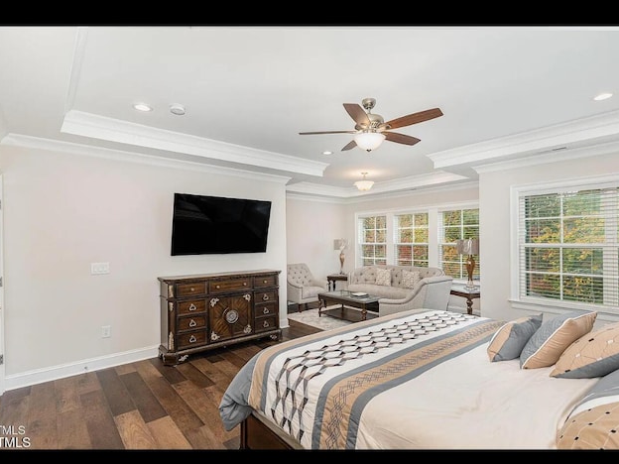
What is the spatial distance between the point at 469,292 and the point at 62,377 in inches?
215

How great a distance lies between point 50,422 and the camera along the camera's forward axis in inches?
103

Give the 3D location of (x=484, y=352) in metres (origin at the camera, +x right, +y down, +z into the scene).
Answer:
(1.16, 0.80, 2.19)

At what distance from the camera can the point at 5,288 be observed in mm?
3218

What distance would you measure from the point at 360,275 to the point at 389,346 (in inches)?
187

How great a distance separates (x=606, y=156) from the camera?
3564 millimetres

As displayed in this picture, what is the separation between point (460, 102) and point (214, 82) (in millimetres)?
2111

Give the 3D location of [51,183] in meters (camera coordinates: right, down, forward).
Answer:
(-2.71, -0.50, 3.48)

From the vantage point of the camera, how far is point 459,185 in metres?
6.13

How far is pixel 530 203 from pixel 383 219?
12.0 feet

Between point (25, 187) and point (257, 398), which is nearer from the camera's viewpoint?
point (257, 398)

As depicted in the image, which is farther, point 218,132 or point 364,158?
point 364,158

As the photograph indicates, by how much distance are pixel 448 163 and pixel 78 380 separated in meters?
5.06

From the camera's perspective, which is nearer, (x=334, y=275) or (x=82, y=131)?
(x=82, y=131)

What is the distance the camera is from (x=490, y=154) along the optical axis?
4106 millimetres

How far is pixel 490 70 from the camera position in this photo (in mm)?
2381

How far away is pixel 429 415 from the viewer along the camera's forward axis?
4.58 feet

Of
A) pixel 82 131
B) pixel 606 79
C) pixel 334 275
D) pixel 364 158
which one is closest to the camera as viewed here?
pixel 606 79

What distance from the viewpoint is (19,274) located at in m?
3.29

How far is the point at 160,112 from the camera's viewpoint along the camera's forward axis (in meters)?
3.09

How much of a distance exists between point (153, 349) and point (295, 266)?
11.3 feet

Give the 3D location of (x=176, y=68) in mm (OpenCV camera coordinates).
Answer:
(-932, -1140, 2315)

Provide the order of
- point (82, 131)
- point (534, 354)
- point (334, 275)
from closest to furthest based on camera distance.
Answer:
point (534, 354) < point (82, 131) < point (334, 275)
